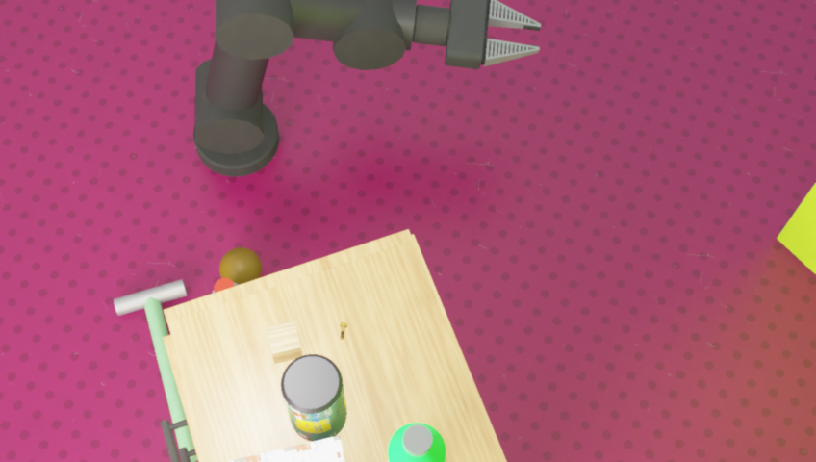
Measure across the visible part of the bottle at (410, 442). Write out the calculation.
Real size ≈ 5.6 cm
Edge pixels: (390, 442), (444, 442)
Size in pixels = 444 - 390 = 54 px
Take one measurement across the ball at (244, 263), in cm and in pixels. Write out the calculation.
Real size ≈ 6.4 cm
Edge pixels: (219, 272), (259, 259)
Size in pixels = √((259 - 219)² + (272 - 259)²) = 42 px
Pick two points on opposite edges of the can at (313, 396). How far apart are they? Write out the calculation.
Real size ≈ 6.3 cm
Edge pixels: (285, 404), (343, 389)
Size in pixels = √((343 - 285)² + (404 - 389)²) = 60 px
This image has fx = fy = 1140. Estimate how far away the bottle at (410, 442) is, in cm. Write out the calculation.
Depth = focal length × real size / size in pixels = 1140 × 5.6 / 54 = 118.2 cm
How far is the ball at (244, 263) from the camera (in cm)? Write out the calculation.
Depth = focal length × real size / size in pixels = 1140 × 6.4 / 42 = 173.7 cm
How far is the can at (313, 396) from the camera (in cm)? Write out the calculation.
Depth = focal length × real size / size in pixels = 1140 × 6.3 / 60 = 119.7 cm
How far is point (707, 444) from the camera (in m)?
1.715
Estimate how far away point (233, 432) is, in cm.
131.0
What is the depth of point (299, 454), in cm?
122.2
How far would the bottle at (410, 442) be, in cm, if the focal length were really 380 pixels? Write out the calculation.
Depth = focal length × real size / size in pixels = 380 × 5.6 / 54 = 39.4 cm
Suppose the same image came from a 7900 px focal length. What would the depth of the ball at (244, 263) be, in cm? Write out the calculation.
Depth = focal length × real size / size in pixels = 7900 × 6.4 / 42 = 1203.8 cm
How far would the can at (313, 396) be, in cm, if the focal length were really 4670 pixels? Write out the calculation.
Depth = focal length × real size / size in pixels = 4670 × 6.3 / 60 = 490.4 cm
